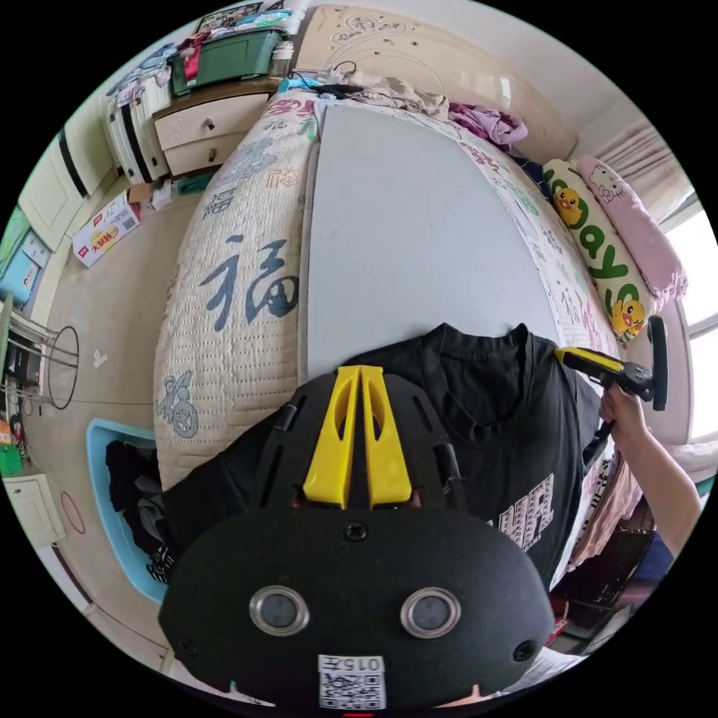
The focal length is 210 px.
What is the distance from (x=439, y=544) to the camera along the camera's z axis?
0.132 ft

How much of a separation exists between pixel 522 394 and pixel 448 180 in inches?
18.39

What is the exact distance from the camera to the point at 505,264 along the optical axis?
32.3cm

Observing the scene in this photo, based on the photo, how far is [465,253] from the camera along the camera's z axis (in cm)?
29.2

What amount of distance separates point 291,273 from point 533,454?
1.396 feet

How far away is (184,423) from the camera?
17.7 centimetres

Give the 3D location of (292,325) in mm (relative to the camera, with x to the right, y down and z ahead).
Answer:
(-71, -36, 219)

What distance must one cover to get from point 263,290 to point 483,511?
38.4 centimetres

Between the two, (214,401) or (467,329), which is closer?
(214,401)

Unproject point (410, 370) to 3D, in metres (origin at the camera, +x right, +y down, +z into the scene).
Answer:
(0.051, 0.012, 0.209)

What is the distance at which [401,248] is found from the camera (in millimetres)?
255

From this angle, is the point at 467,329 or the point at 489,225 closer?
the point at 467,329

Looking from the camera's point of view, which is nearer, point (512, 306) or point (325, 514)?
point (325, 514)

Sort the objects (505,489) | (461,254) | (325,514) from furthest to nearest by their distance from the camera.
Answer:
(461,254)
(505,489)
(325,514)

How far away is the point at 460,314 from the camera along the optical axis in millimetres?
255

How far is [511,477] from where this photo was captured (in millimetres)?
222

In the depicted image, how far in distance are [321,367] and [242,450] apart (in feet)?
0.36

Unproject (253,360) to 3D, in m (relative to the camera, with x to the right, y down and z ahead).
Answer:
(-0.108, 0.002, 0.204)

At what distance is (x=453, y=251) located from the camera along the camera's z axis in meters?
0.28

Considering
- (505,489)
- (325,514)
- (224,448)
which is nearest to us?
(325,514)

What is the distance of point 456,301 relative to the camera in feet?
0.85

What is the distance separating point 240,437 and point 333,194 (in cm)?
32.9

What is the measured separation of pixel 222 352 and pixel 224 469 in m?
0.12
